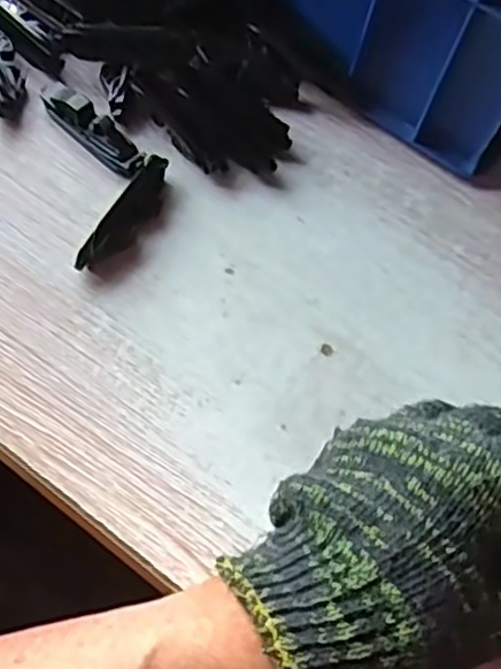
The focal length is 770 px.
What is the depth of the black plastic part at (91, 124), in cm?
43.3
